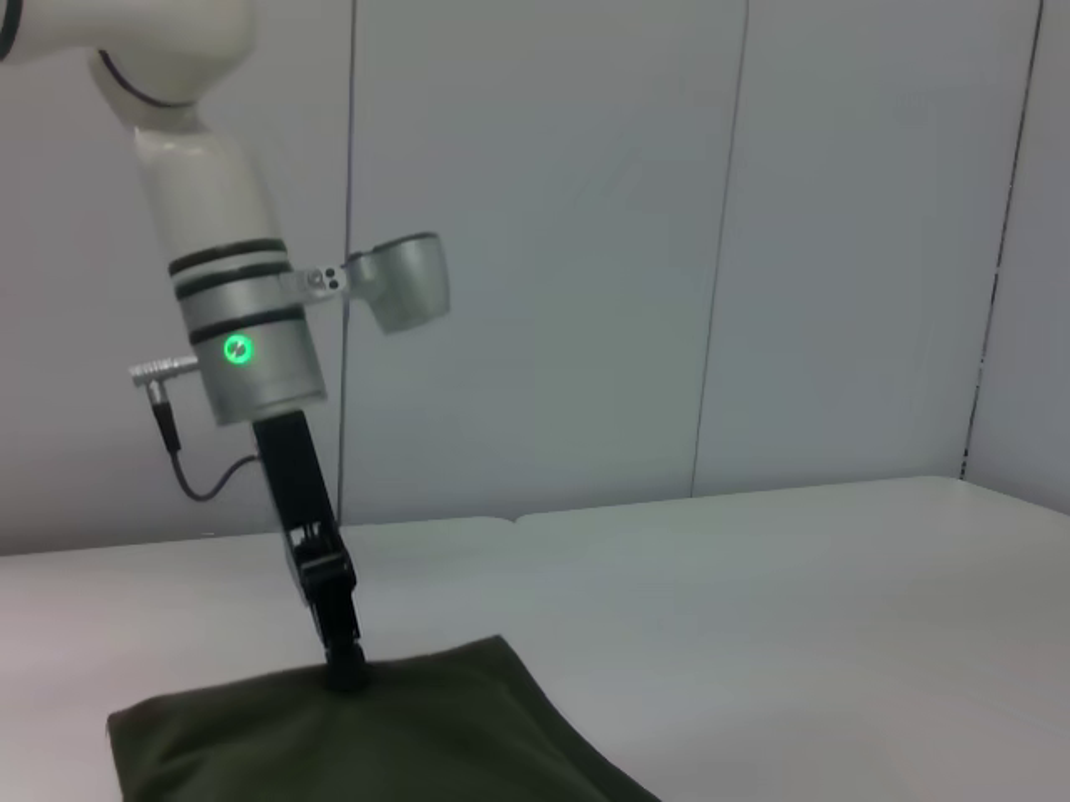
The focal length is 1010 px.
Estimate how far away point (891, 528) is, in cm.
100.6
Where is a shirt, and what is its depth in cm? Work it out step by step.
Position in the image: (368, 736)
Opposite edges: (109, 719), (564, 719)
Size in the image = 564 - 109 = 455 px
Physical size: about 24.5 cm
Distance from the camera = focal length * physical size / size in the image = 1010 * 24.5 / 455 = 54.4 cm
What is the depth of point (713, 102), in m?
0.99
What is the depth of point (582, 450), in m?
1.02
